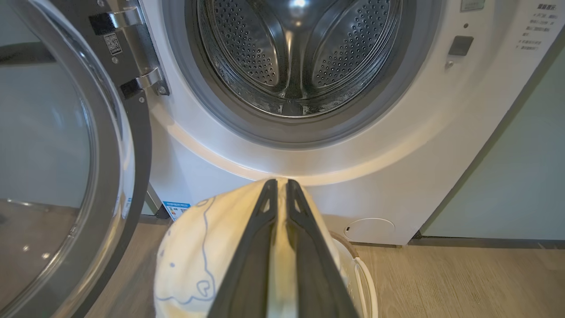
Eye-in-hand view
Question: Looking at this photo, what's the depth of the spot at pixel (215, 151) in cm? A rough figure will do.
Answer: Roughly 39 cm

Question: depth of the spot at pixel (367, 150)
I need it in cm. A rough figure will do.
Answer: Roughly 36 cm

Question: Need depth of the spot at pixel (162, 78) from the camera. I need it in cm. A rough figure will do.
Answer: Roughly 31 cm

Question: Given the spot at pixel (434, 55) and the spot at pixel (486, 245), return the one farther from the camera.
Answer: The spot at pixel (486, 245)

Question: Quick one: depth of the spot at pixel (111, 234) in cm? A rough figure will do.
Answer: Roughly 19 cm

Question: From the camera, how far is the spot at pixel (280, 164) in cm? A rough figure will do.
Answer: Roughly 40 cm

